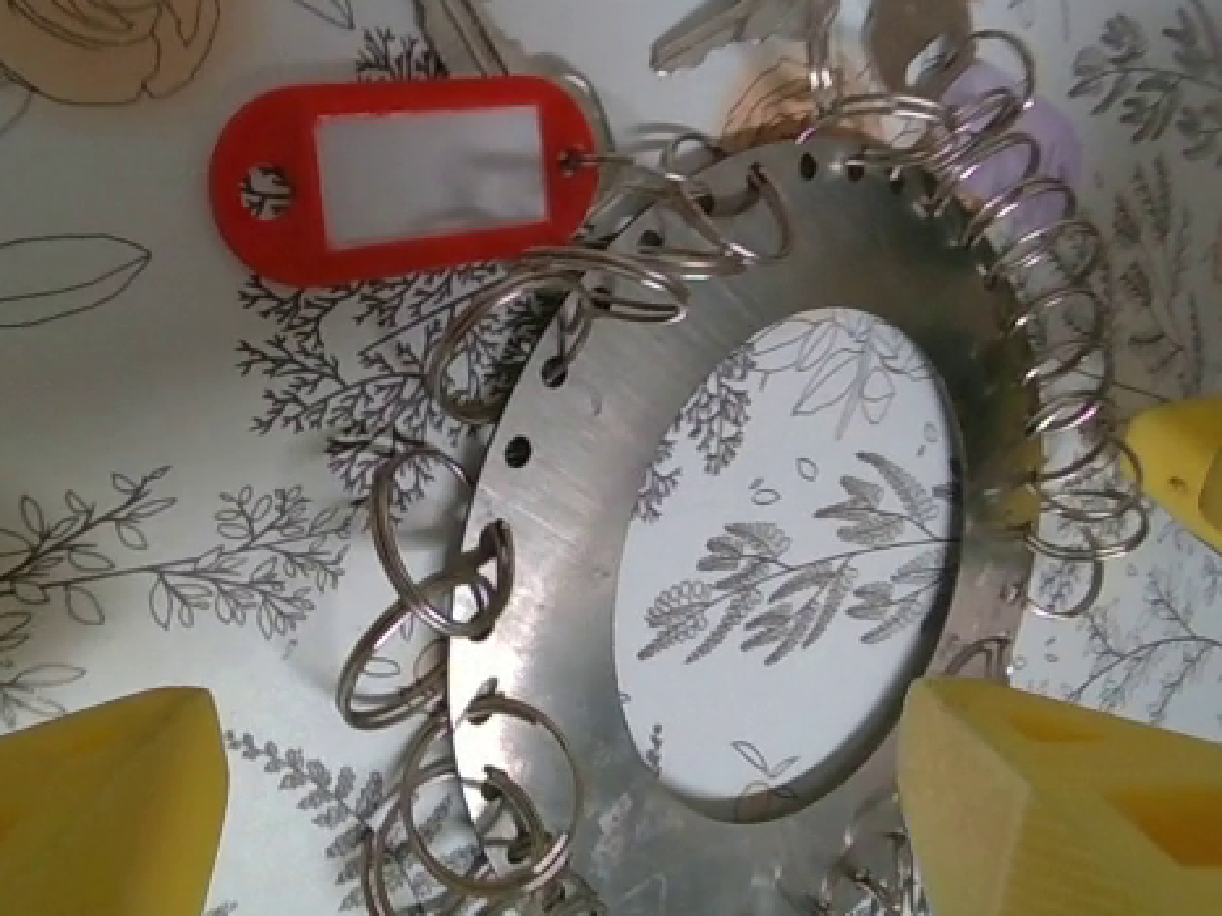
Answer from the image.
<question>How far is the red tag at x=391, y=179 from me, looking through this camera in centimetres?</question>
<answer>The range from the camera to the red tag at x=391, y=179 is 11.6 centimeters.</answer>
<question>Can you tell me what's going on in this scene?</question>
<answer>A large flat metal plate with an oval-looking opening and holes around its rim lies on a surface printed with plants and flowers. Many split rings hang from the holes, along with a plastic label tag and some keys near the top. Yellow gripper fingers show at the edges of the view.</answer>
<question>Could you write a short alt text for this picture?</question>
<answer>A flat metal ring strung with many small split rings lies on a surface printed with leafy botanical drawings.</answer>
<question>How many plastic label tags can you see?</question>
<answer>Just one.</answer>
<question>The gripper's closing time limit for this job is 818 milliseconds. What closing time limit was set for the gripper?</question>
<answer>The gripper's closing time limit is 818 milliseconds.</answer>
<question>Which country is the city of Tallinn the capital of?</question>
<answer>Tallinn is the capital of Estonia.</answer>
